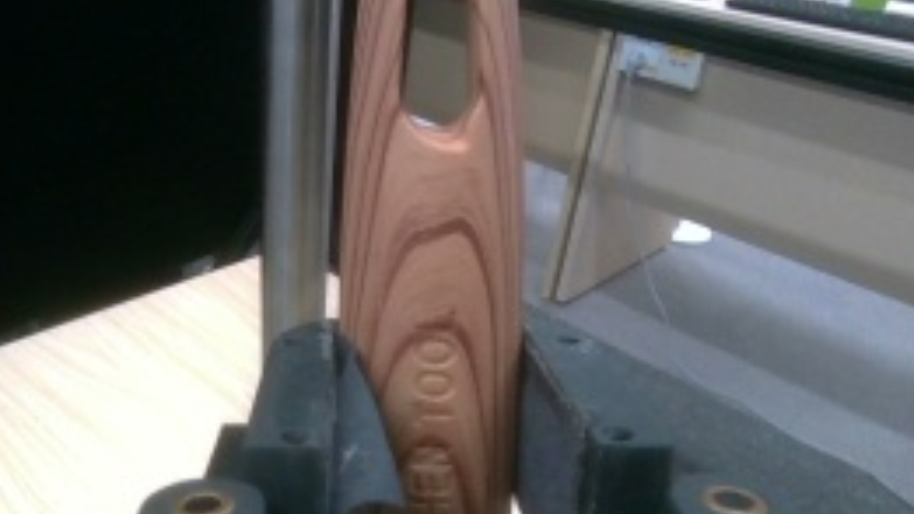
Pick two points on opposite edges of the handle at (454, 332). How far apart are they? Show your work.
Actual span ≈ 2.1 cm
Edges: (348, 332), (520, 332)
Span in pixels = 520 − 348 = 172 px
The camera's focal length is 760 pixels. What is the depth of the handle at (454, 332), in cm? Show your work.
Depth = focal length × actual span ÷ span in pixels = 760 × 2.1 ÷ 172 = 9.3 cm
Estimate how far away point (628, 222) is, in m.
2.112
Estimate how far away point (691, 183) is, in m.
1.702
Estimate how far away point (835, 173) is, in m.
1.499
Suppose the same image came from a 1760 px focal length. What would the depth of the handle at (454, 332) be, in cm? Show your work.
Depth = focal length × actual span ÷ span in pixels = 1760 × 2.1 ÷ 172 = 21.5 cm
